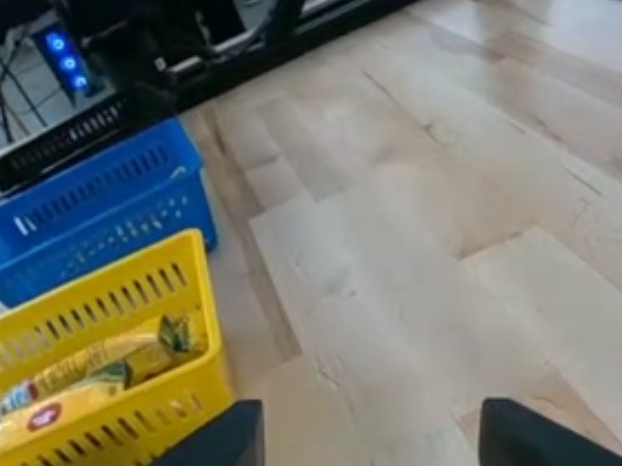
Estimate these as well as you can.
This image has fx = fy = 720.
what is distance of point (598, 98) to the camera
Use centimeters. It's 44 cm away.
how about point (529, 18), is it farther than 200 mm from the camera yes
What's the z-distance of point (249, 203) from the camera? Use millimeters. I'd estimate 496 mm.
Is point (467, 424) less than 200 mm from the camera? no
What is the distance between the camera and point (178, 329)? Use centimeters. It's 34 cm away.
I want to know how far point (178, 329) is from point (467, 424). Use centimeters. Close to 14 cm.
